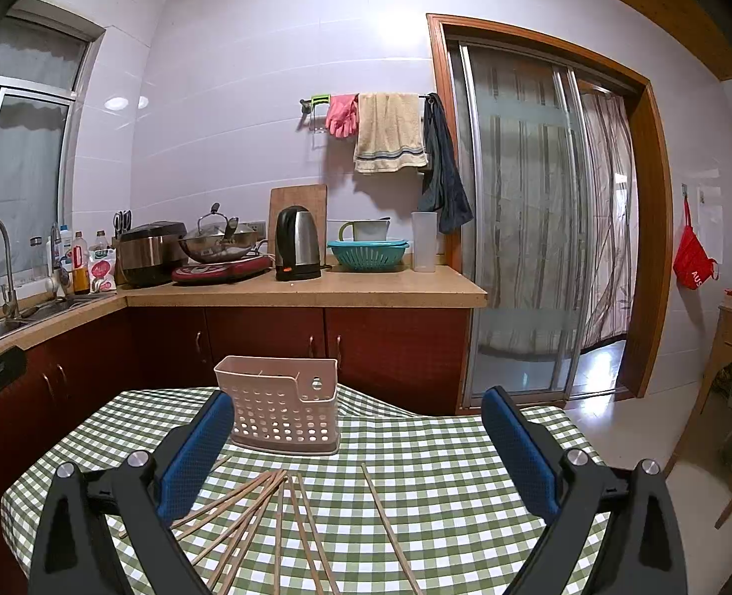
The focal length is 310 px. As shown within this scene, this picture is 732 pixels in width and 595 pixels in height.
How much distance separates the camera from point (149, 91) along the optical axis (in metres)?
1.186

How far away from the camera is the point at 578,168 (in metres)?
1.249

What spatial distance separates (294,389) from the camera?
1.339ft

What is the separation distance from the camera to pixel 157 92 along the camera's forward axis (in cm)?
118.8

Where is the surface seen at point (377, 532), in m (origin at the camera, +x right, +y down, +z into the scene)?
(0.017, 0.285, 0.292)

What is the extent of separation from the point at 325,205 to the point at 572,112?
1480 millimetres

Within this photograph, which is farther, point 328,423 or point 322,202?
point 322,202

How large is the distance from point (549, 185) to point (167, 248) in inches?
74.47

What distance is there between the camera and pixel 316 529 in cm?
29.4

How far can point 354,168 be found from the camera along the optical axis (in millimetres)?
1188

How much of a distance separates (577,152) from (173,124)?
86.81 inches

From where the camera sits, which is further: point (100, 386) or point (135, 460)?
point (100, 386)

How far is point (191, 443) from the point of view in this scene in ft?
0.245

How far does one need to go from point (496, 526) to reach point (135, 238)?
51.35 inches

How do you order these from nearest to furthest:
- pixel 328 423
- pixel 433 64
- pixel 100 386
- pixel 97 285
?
pixel 328 423 < pixel 100 386 < pixel 97 285 < pixel 433 64

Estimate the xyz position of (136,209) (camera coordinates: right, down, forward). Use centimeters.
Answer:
(-131.4, -52.5, 134.3)

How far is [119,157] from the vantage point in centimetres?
118.4
